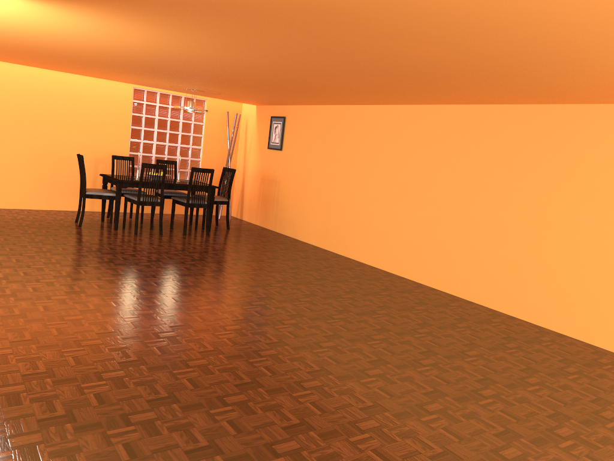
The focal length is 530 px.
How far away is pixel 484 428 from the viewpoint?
239 cm

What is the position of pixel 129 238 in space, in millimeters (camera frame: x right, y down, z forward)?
(-1887, 86, 5662)

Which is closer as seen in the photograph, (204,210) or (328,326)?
(328,326)

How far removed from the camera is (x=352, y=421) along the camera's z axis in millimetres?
2305

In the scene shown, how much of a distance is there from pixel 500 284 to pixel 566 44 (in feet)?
8.39

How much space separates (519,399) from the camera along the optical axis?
108 inches

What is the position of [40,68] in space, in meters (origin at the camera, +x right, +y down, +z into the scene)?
(-3.07, -1.87, 6.13)

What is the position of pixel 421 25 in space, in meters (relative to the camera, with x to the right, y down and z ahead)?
(0.49, -0.88, 2.28)

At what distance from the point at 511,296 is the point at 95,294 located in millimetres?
3219

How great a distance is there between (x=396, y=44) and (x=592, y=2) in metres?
1.09

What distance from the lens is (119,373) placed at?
8.18 feet

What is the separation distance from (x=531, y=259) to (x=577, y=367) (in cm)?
110

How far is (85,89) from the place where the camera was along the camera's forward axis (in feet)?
22.5

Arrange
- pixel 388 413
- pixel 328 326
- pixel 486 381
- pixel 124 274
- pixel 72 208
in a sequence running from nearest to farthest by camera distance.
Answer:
pixel 388 413, pixel 486 381, pixel 328 326, pixel 124 274, pixel 72 208

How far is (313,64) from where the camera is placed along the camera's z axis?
11.8 ft

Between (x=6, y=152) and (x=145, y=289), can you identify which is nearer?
(x=145, y=289)

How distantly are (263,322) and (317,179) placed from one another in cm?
337

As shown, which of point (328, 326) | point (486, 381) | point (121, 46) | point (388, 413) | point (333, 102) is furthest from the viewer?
point (333, 102)

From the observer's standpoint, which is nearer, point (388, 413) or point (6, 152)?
point (388, 413)

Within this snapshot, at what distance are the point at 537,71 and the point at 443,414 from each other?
1915 mm

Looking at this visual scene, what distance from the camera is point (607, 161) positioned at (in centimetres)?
378

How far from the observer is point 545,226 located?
13.6ft

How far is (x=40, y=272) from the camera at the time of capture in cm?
399
